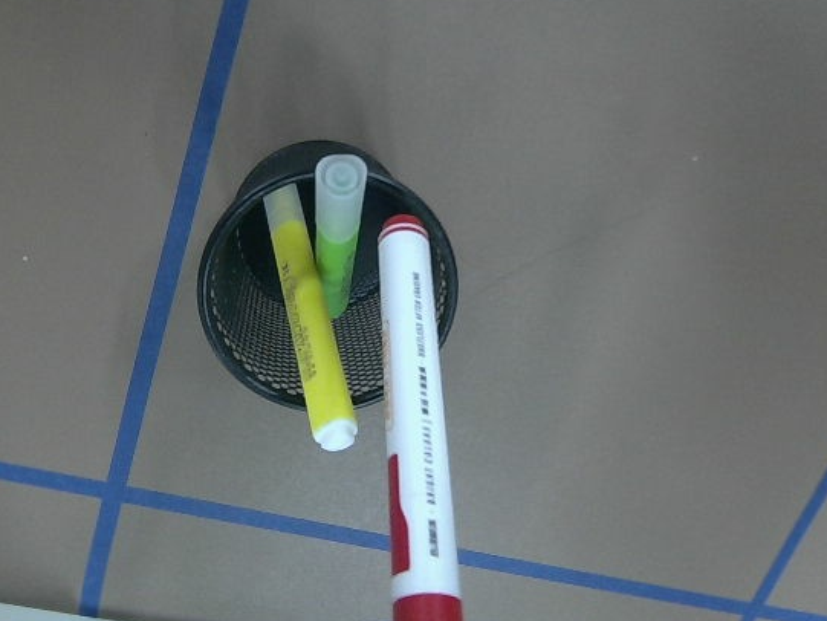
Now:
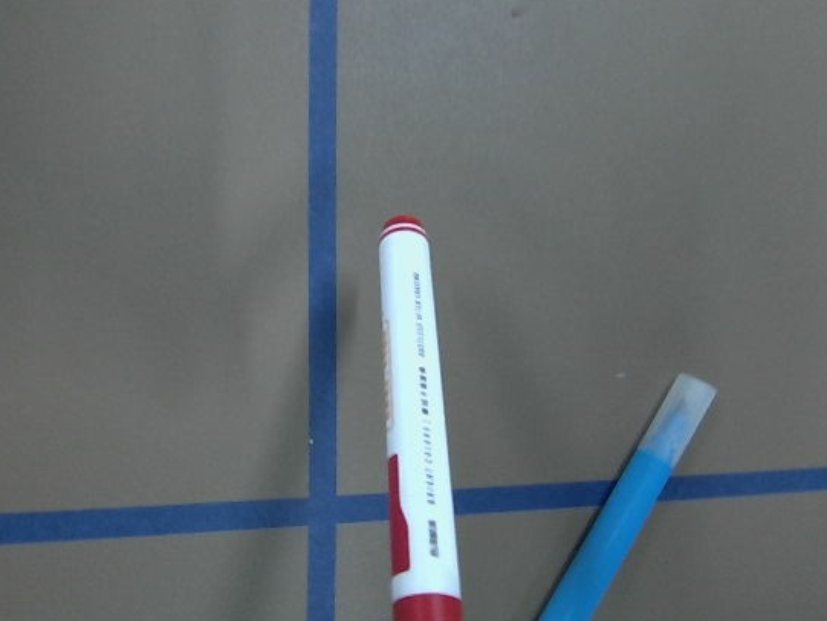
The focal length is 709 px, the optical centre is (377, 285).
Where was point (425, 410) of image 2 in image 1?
moved
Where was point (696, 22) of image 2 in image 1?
out of view
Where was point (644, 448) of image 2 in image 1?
out of view
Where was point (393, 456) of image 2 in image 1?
moved
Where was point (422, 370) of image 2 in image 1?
moved
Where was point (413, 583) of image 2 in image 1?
moved
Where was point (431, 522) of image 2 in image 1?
moved
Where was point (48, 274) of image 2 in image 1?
out of view
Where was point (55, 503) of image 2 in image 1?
out of view
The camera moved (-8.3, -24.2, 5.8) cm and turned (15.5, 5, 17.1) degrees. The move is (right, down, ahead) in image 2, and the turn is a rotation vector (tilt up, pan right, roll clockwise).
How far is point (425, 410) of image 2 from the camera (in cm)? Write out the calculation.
Same point in image 1: it moved, so can't triangulate
Estimated depth ≈ 17.0 cm
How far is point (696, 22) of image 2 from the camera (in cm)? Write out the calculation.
Same point in image 1: out of view, so can't triangulate
Estimated depth ≈ 29.2 cm
